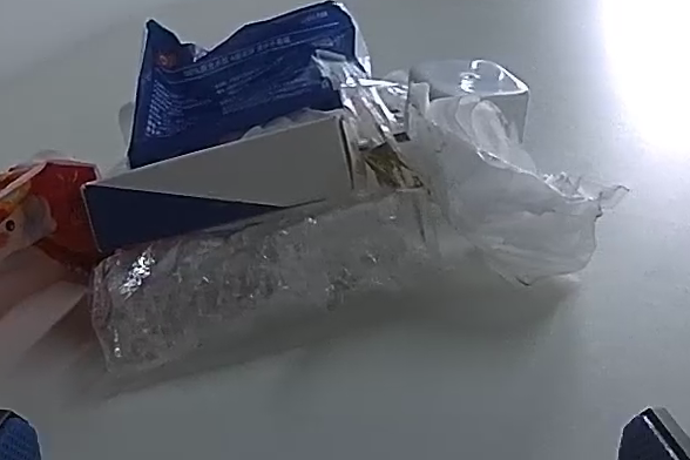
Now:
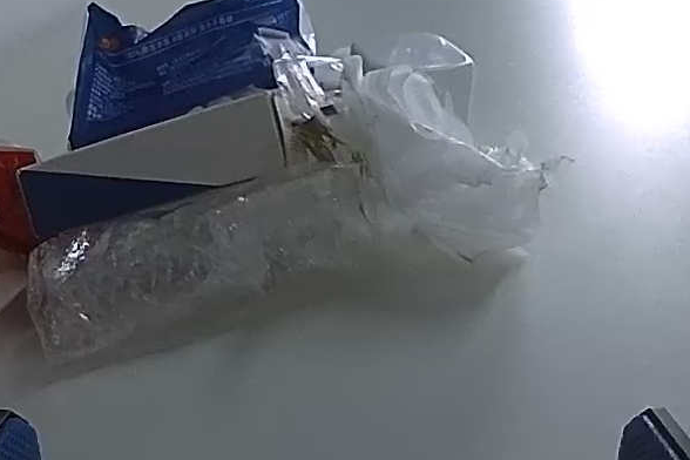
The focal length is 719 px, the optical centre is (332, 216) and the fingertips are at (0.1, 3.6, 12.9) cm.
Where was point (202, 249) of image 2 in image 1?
[268, 268]
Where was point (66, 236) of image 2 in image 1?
[131, 251]
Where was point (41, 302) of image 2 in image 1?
[106, 316]
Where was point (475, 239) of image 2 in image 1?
[533, 264]
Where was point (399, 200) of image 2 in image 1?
[462, 224]
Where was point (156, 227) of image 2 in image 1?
[224, 245]
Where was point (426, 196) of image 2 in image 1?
[488, 221]
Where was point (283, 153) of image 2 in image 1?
[350, 176]
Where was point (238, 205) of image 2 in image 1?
[305, 226]
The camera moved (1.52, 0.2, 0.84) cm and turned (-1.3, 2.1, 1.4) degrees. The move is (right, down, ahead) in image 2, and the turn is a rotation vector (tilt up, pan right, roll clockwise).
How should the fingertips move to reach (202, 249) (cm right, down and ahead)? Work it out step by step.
In image 1: (268, 268)
Lens distortion: small
Corrected for the turn = (268, 268) rotated by (1.3, -2.1, -1.4) degrees = (243, 254)
Parallax in x = 243 − 202 = 41 px
Pixels from centre = 243 − 332 = -89 px
Depth = (focal length × move right − pixels from centre × move ahead) ÷ parallax = (719 × 1.52 − (-89) × 0.84) ÷ 41 = (1092.88 − (-74.76)) ÷ 41 = 1167.64 ÷ 41 = 28.5 cm
Right of the camera = (x − centre x) × depth ÷ focal length = (202 − 332) × 28.5 ÷ 719 = -5.2 cm
Down from the camera = (y − centre y) × depth ÷ focal length = (249 − 216) × 28.5 ÷ 719 = 1.3 cm
From the fingertips = (right, down, depth) − fingertips = (-5.2, 1.3, 28.5) − (0.1, 3.6, 12.9) = (-5.3, -2.3, 15.6) cm
If I closed now, would that point be between the fingertips? no
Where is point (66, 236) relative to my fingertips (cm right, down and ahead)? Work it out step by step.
In image 1: (131, 251)
Lens distortion: too large to triangulate
Estimated depth ≈ 29.3 cm
Right of the camera ≈ -11.4 cm
Down from the camera ≈ 0.8 cm
From the fingertips = (right, down, depth) − fingertips = (-11.4, 0.8, 29.3) − (0.1, 3.6, 12.9) = (-11.5, -2.8, 16.4) cm
If I closed now, would that point be between the fingertips? no
